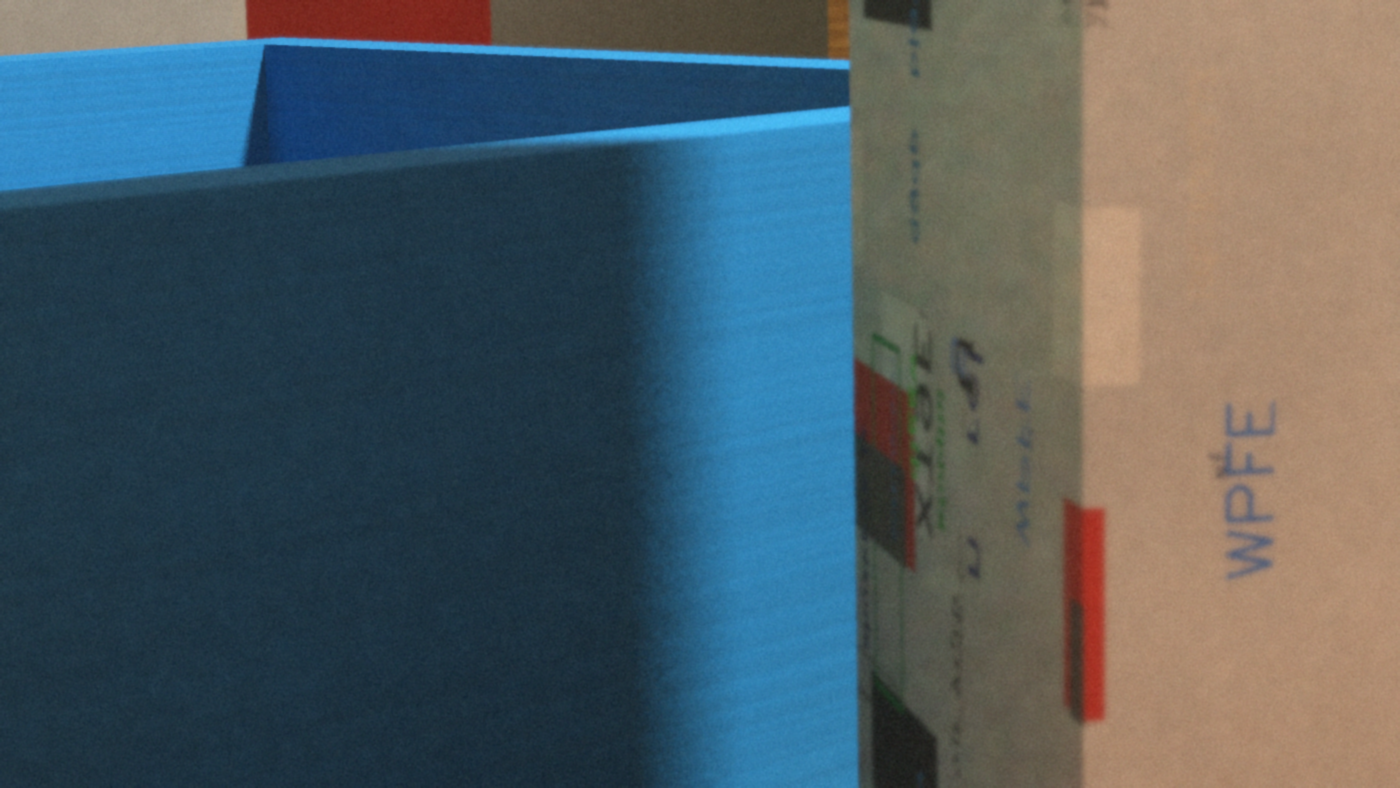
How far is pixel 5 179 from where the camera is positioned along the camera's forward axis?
0.481 m

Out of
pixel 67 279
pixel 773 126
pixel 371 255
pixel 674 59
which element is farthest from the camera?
pixel 674 59

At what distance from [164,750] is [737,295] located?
0.081 meters

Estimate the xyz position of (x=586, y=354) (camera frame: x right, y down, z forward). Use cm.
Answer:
(-1.1, -0.4, 31.4)

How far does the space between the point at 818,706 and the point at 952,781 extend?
0.080m

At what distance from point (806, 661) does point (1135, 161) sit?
0.430 feet

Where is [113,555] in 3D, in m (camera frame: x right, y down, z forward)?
(-0.051, 0.014, 0.277)

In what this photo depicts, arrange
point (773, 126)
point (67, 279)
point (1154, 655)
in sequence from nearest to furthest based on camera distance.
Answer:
1. point (1154, 655)
2. point (67, 279)
3. point (773, 126)

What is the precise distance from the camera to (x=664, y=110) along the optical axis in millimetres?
448

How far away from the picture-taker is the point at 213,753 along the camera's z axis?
0.287 m

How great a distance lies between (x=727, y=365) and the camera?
1.078 feet

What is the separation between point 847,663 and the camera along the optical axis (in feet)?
1.137

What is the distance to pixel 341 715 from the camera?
297mm

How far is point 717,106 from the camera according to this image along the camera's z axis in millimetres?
440

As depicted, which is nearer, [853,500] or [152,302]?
[152,302]

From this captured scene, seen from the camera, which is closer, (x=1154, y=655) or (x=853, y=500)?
(x=1154, y=655)

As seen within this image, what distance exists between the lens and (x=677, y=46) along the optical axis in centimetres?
331.2

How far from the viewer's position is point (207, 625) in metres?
0.285

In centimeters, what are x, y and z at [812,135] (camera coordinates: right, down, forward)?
(1.2, -2.7, 33.4)

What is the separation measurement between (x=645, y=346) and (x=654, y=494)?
1.5 cm

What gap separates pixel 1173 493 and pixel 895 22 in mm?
63

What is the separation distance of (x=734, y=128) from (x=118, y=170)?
189mm

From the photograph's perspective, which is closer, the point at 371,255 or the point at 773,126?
the point at 371,255
